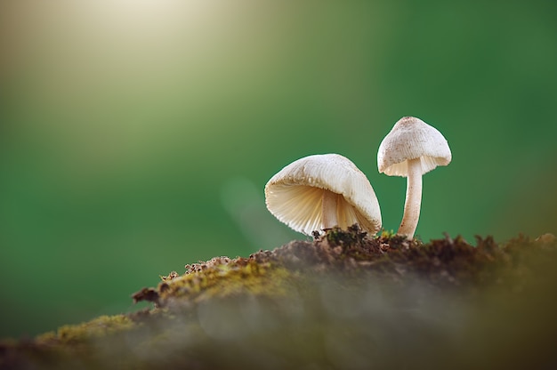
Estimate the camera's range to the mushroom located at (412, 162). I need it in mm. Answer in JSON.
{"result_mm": 180}
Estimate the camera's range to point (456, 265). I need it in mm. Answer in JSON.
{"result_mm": 117}
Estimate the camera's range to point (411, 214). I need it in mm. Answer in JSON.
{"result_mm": 176}
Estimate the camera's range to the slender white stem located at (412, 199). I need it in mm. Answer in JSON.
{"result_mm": 176}
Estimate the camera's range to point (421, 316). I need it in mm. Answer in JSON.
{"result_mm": 108}
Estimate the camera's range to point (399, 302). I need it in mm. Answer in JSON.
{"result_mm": 111}
